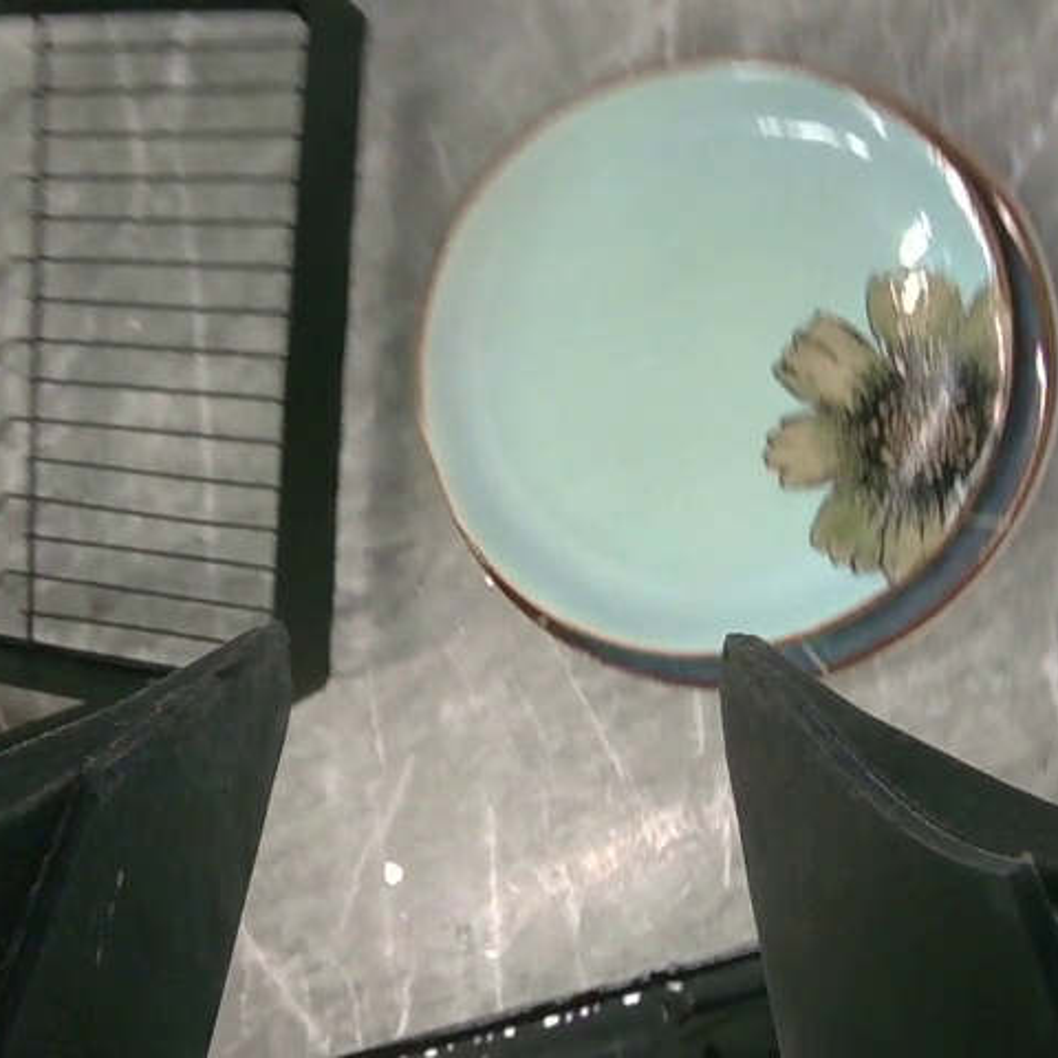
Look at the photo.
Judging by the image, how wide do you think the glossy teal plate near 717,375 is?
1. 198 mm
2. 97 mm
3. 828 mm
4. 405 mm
1.

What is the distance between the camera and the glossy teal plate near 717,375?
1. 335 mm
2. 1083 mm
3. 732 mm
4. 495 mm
1.

